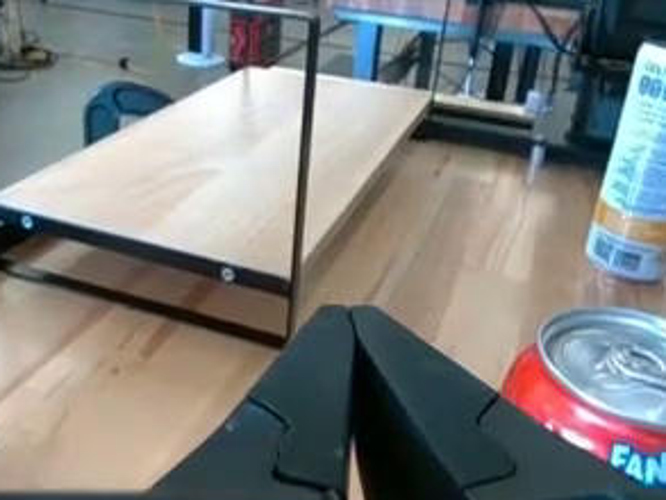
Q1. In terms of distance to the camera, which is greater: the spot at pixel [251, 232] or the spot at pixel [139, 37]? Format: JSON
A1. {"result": "spot at pixel [139, 37]"}

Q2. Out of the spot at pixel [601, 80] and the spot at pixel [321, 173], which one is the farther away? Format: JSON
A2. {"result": "spot at pixel [601, 80]"}

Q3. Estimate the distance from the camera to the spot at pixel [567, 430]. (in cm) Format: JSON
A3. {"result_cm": 18.8}

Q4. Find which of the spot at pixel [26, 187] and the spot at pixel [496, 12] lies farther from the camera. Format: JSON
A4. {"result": "spot at pixel [496, 12]"}

